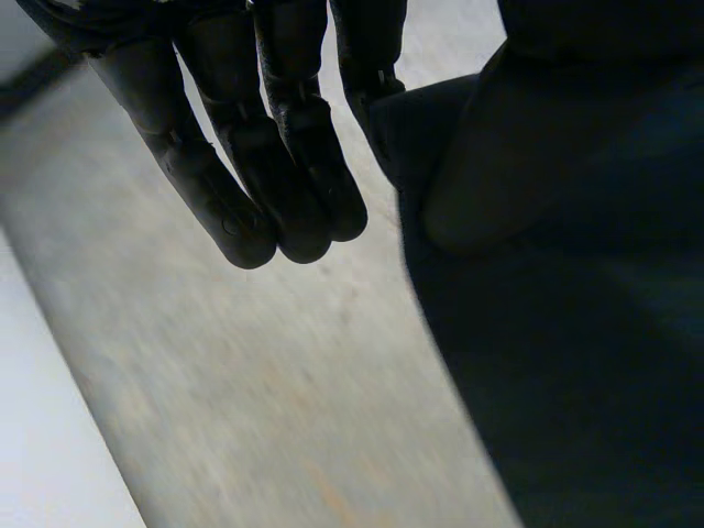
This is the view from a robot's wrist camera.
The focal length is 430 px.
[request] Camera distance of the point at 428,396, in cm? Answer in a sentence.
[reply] The range from the camera to the point at 428,396 is 59.9 centimetres.
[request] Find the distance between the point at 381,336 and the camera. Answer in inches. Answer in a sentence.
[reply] The distance from the camera to the point at 381,336 is 25.5 inches.
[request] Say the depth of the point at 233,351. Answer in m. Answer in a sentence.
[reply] Relative to the camera, the point at 233,351 sits at a depth of 0.699 metres.
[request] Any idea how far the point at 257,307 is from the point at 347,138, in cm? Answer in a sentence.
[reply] Between the point at 257,307 and the point at 347,138, the distance is 34.9 centimetres.
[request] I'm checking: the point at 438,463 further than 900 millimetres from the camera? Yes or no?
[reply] No
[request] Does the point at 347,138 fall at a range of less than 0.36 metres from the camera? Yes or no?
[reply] No
